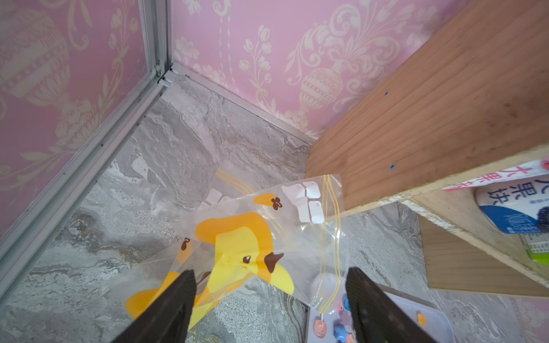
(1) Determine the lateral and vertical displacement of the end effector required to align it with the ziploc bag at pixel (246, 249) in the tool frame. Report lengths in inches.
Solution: 0.8in to the left; 1.5in down.
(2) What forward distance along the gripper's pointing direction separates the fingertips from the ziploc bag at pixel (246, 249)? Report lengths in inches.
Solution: 2.0in.
